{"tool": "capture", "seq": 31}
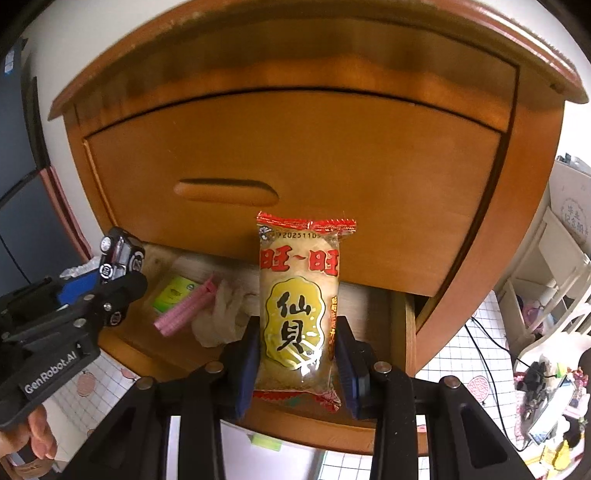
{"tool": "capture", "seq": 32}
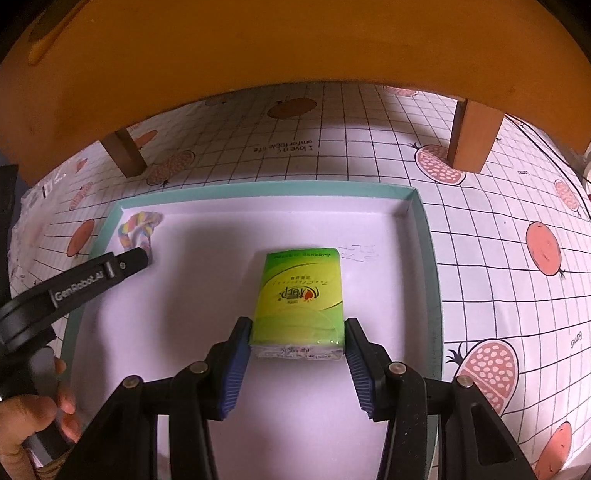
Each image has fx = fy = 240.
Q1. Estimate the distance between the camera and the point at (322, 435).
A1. approximately 10.2 cm

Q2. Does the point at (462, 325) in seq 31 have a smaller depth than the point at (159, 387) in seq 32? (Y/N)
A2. N

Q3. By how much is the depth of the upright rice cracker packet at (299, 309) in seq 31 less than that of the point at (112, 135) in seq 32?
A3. 11.5 cm

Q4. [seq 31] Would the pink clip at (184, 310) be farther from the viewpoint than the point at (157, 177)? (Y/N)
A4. Y

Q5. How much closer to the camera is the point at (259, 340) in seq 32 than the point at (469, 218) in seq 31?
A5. 2.6 cm

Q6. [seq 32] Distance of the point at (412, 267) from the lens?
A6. approximately 15.0 cm

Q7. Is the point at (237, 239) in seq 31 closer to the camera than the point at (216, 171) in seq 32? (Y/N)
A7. Y

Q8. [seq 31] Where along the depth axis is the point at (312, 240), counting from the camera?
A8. approximately 11.4 cm

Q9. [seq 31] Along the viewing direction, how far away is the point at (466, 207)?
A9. approximately 12.7 cm

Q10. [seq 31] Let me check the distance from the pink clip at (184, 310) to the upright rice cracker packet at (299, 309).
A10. approximately 20.6 cm

